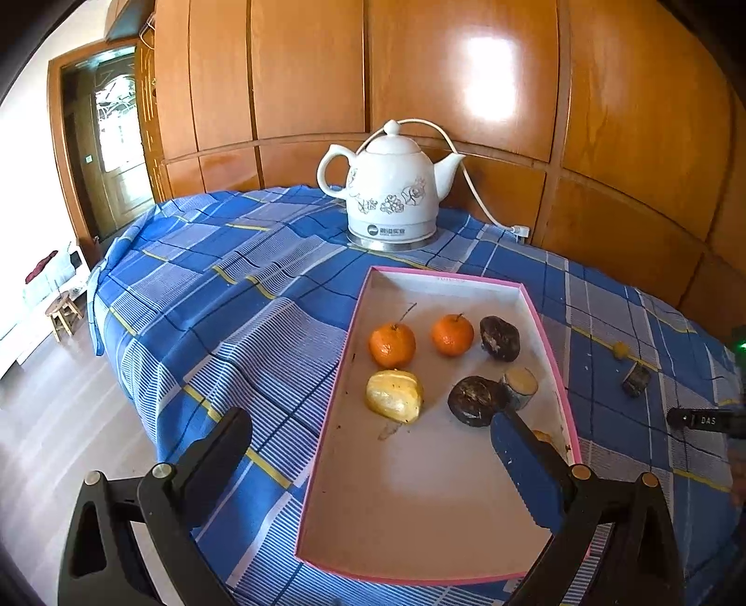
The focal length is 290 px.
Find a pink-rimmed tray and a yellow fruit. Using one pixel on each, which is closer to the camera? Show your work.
Pink-rimmed tray: pixel (326, 447), depth: about 18.7 cm
Yellow fruit: pixel (394, 396), depth: about 20.9 cm
Compare the depths: 18.7 < 20.9
Closer: pink-rimmed tray
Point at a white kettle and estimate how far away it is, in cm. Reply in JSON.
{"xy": [391, 191], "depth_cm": 37.4}
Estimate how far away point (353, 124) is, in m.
0.525
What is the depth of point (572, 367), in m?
0.258
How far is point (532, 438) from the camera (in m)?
0.080
